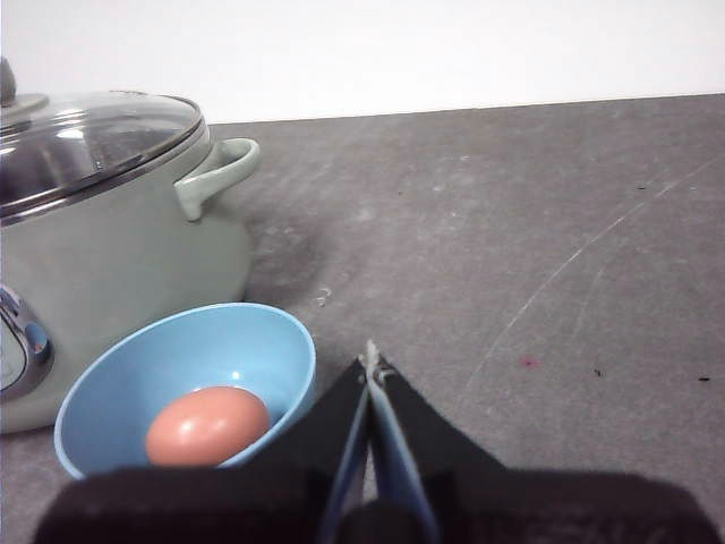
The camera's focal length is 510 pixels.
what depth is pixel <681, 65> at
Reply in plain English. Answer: Along the camera's viewing axis, pixel <681, 65> is 64.2 cm out.
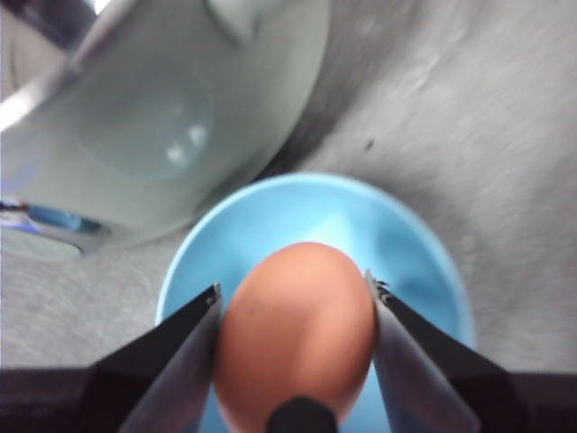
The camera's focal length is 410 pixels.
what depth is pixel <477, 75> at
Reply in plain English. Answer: Along the camera's viewing axis, pixel <477, 75> is 21.6 cm out.
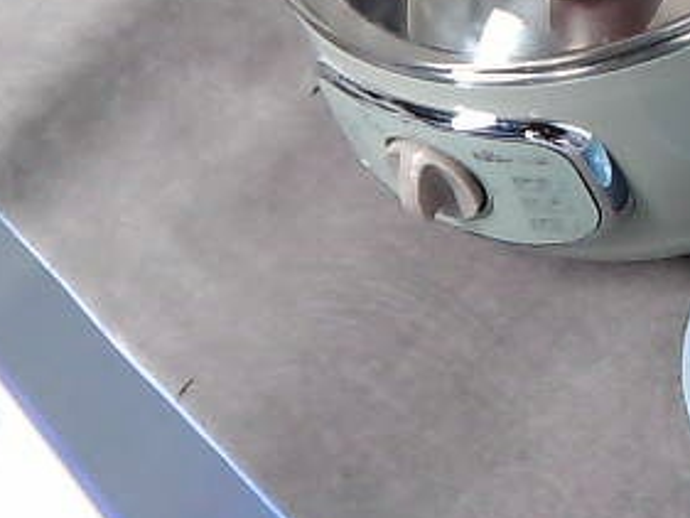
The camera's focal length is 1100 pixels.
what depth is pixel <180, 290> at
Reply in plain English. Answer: Along the camera's viewing axis, pixel <180, 290> is 51.3 cm out.
